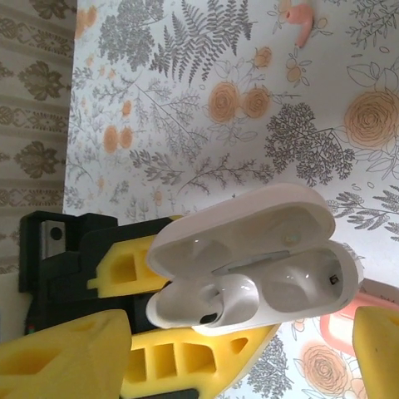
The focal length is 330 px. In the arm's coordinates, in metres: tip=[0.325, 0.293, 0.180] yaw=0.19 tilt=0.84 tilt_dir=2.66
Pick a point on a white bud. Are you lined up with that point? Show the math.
White bud: at (209, 307)
Going straight down, the gripper lands at: (262, 314)
Offset right in the image ≈ -0.016 m
Offset up in the image ≈ 0.001 m
Image right, in the arm's axes = (cos(yaw), sin(yaw)) = (cos(0.19), sin(0.19)) = (0.982, 0.189)
Image up, in the arm's axes = (-sin(yaw), cos(yaw)) = (-0.189, 0.982)
Move = offset right * image right + offset up * image up = -0.016 * (0.982, 0.189) + 0.001 * (-0.189, 0.982) = (-0.016, -0.002) m
New position = tip + move = (0.325, 0.293) + (-0.016, -0.002) = (0.309, 0.291) m
Length of the move = sqrt((-0.016)^2 + (-0.002)^2) = 0.016 m
Lined up (within 0.02 m)? 0.016 < 0.02, so yes
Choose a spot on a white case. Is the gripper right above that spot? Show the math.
White case: at (252, 249)
Going straight down, the gripper lands at: (262, 314)
Offset right in the image ≈ 0.001 m
Offset up in the image ≈ 0.020 m
Image right, in the arm's axes = (cos(yaw), sin(yaw)) = (cos(0.19), sin(0.19)) = (0.982, 0.189)
Image up, in the arm's axes = (-sin(yaw), cos(yaw)) = (-0.189, 0.982)
Move = offset right * image right + offset up * image up = 0.001 * (0.982, 0.189) + 0.020 * (-0.189, 0.982) = (-0.003, 0.020) m
New position = tip + move = (0.325, 0.293) + (-0.003, 0.020) = (0.322, 0.313) m
Length of the move = sqrt((-0.003)^2 + 0.020^2) = 0.02022 m
Lined up (within 0.02 m)? 0.02022 >= 0.02, so no
